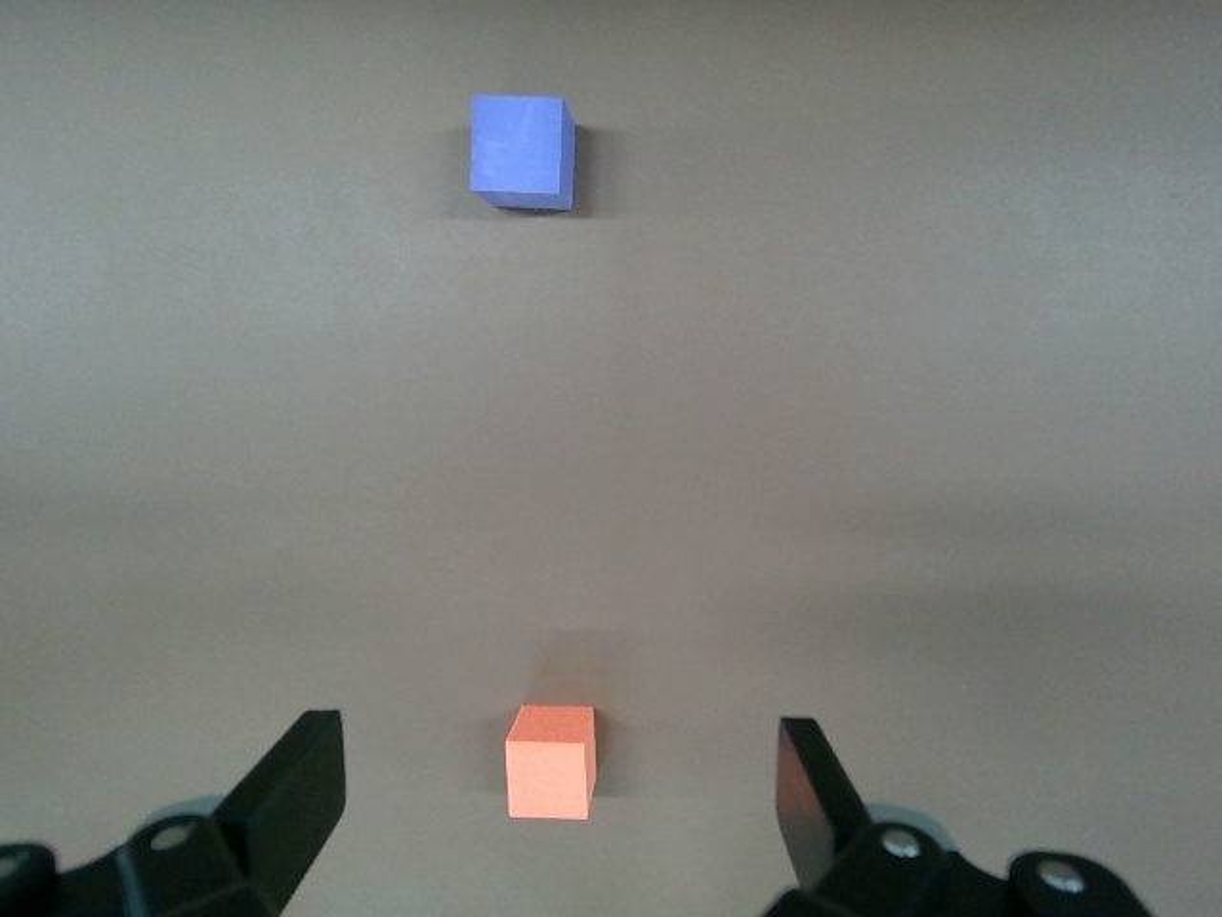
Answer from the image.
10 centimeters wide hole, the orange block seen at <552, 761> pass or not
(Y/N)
Y
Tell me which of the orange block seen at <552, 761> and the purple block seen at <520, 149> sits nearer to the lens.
the purple block
